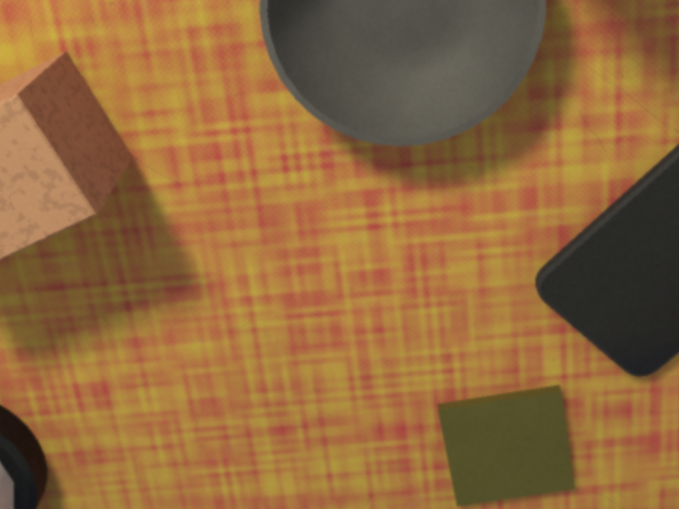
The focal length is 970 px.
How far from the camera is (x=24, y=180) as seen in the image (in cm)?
36.5

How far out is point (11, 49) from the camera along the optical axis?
1.333 ft

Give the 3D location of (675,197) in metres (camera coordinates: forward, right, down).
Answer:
(0.417, 0.146, -0.025)

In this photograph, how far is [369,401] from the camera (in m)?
0.480

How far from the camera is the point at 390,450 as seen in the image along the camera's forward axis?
0.493 m

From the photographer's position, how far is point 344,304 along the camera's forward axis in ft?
1.496

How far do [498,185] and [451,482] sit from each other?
0.165 meters

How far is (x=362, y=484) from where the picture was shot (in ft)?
1.649

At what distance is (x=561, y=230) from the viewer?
0.435m

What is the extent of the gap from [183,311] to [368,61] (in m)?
0.150

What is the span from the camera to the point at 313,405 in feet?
1.581

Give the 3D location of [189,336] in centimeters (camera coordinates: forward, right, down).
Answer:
(46.6, -7.1, 3.9)
